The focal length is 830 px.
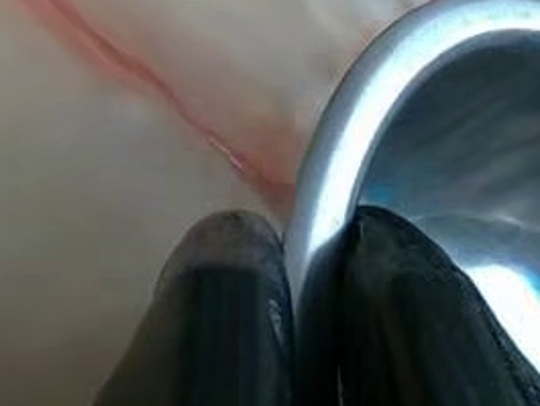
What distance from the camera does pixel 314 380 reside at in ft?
0.273

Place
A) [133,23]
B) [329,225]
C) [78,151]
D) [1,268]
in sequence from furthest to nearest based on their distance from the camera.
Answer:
[133,23] > [78,151] > [1,268] > [329,225]

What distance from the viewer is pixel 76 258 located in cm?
13.4

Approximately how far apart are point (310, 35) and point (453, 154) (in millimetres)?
80

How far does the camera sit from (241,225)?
0.286 ft

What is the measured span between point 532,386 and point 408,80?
4.6cm

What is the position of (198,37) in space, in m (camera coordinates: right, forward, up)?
(-0.016, 0.186, 0.037)

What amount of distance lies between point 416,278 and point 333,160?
0.071 ft

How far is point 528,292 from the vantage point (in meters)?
0.164

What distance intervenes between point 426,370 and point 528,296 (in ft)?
0.341

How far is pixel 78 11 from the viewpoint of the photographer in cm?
16.6

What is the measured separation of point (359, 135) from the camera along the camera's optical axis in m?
0.096

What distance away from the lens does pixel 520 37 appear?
0.122m

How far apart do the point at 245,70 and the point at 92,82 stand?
0.141ft

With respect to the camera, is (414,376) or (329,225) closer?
(414,376)

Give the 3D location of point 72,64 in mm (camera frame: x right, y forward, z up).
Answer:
(-38, 157, 27)

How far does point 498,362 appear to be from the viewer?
0.070m

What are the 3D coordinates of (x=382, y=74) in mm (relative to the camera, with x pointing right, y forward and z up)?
(14, 102, 16)

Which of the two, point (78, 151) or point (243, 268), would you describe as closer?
point (243, 268)

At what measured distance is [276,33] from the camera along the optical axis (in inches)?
8.08

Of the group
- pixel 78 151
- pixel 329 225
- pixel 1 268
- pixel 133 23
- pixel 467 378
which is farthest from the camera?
pixel 133 23

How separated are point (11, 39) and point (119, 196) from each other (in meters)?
0.037

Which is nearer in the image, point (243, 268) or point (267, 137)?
point (243, 268)
